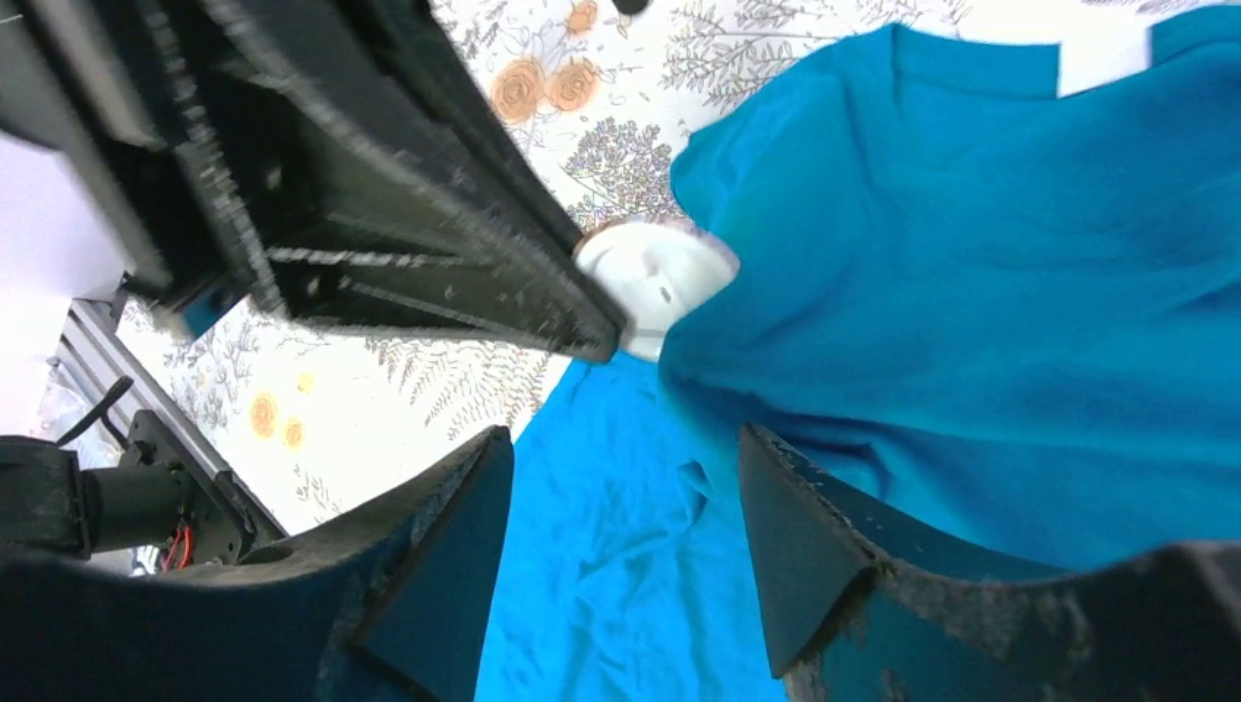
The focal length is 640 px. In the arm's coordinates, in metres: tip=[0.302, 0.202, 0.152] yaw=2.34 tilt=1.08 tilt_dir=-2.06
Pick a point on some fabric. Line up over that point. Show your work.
Fabric: at (979, 227)
Going straight down, the gripper lands at: (791, 435)
Offset right in the image ≈ 0.077 m
Offset up in the image ≈ 0.074 m
Image right, in the arm's axes = (cos(yaw), sin(yaw)) = (cos(2.34), sin(2.34)) = (-0.696, 0.718)
Image up, in the arm's axes = (-sin(yaw), cos(yaw)) = (-0.718, -0.696)
Move = offset right × image right + offset up × image up = 0.077 × (-0.696, 0.718) + 0.074 × (-0.718, -0.696) = (-0.107, 0.004) m
Target = tip + move = (0.302, 0.202) + (-0.107, 0.004) = (0.195, 0.206) m
Distance to move = √((-0.107)² + 0.004²) = 0.107 m
Already lined up (within 0.02 m)? 0.107 ≥ 0.02, so no
